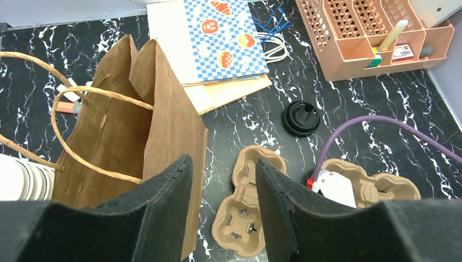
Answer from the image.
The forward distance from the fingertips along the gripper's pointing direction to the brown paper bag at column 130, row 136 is 5 inches.
